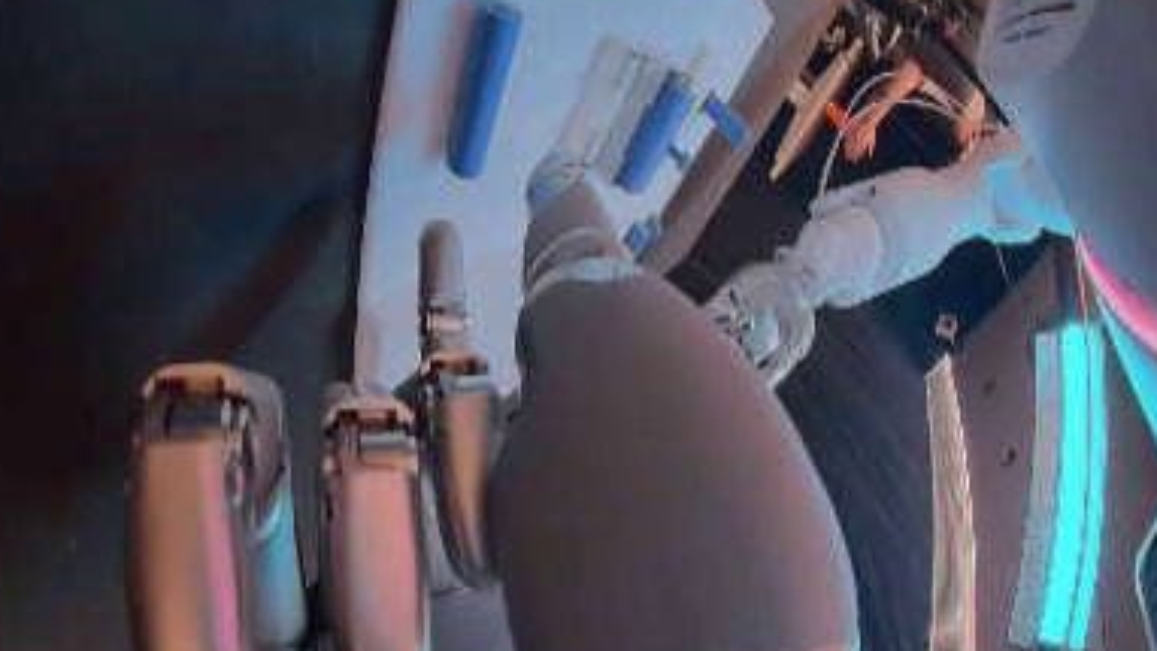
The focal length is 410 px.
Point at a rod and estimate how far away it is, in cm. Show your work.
Position in the image: (486, 86)
Opposite edges: (460, 173), (500, 5)
Apparent size = √((500 − 460)² + (173 − 5)²) = 173 px
Real size ≈ 4.9 cm
Depth = focal length × real size ÷ apparent size = 410 × 4.9 ÷ 173 = 11.6 cm
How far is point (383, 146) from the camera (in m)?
0.13
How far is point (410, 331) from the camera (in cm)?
21.1
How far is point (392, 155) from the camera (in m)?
0.13
